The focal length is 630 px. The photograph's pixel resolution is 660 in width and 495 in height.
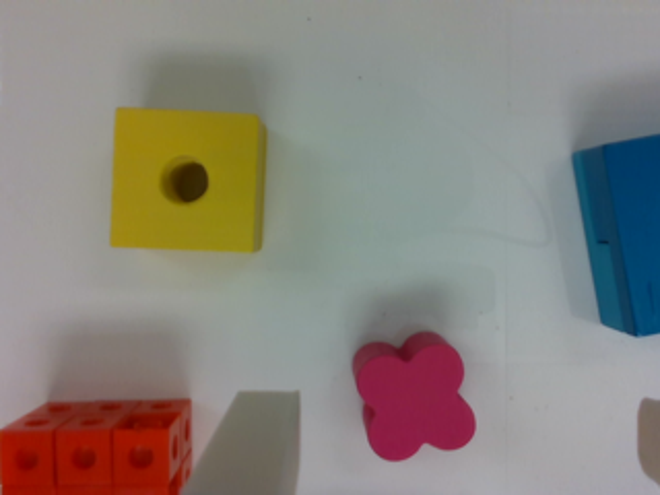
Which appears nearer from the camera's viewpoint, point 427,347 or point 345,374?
point 427,347

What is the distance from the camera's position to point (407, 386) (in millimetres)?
231

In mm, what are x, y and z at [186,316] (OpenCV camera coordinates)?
(-58, 28, 253)

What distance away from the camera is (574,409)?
0.258 metres

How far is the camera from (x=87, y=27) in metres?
0.249

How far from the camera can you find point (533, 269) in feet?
0.838

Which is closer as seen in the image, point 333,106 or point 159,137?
point 159,137

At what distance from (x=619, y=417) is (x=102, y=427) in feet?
0.653

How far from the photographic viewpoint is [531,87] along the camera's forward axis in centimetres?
25.3

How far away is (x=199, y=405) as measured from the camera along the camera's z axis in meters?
0.254

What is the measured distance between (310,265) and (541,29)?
131 mm

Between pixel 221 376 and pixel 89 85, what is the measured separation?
0.126 m

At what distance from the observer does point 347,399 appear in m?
0.256

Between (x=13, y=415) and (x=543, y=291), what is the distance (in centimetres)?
21.7

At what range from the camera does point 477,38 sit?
25.2cm

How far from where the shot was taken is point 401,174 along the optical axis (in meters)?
0.253

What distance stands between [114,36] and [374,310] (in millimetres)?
149

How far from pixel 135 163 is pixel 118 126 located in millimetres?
14

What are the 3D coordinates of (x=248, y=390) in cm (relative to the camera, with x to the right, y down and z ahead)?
(-3.3, 5.8, 25.5)

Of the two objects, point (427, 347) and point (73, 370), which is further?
point (73, 370)

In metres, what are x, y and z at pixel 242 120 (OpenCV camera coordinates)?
(-0.031, -0.044, 0.222)
